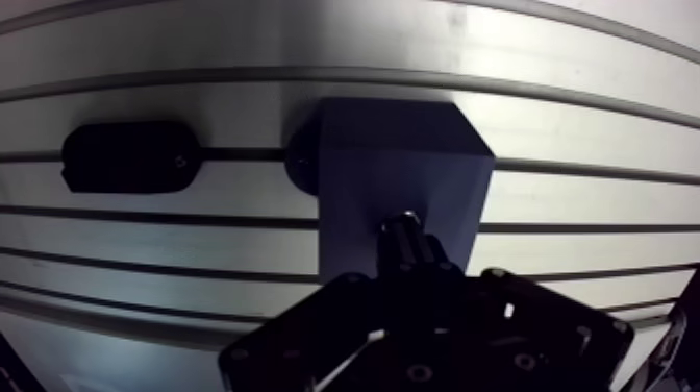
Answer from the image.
Input: how far apart the dark bolt at pixel (403,239) and the surface at (32,237)
(A) 5.9 inches
(B) 1.3 inches
(C) 12.5 inches
(D) 2.8 inches
Output: C
Input: The dark bolt at pixel (403,239) is how far from the camera?
(A) 9.0 inches
(B) 6.2 inches
Output: B
Input: How much extra depth does the surface at (73,260) have over the surface at (38,112)?
(A) 10.5 inches
(B) 3.0 inches
(C) 5.6 inches
Output: B
Input: What is the distance between the camera and the surface at (109,316)?
(A) 12.9 inches
(B) 7.8 inches
Output: A
Input: What's the depth of the surface at (530,71) in this frame?
(A) 5.4 inches
(B) 2.4 inches
(C) 3.6 inches
(D) 8.0 inches
Output: D
Input: Which is closer to where the photo was taken from, the surface at (504,133) or the surface at (32,237)?
(A) the surface at (504,133)
(B) the surface at (32,237)
Output: A
Input: Between the surface at (109,316) and the surface at (504,133), what's the distance?
(A) 26.4 inches
(B) 14.4 inches
(C) 7.9 inches
Output: B
Input: Estimate depth: the surface at (513,196).
(A) 9.8 inches
(B) 15.4 inches
(C) 6.3 inches
(D) 4.0 inches
Output: A
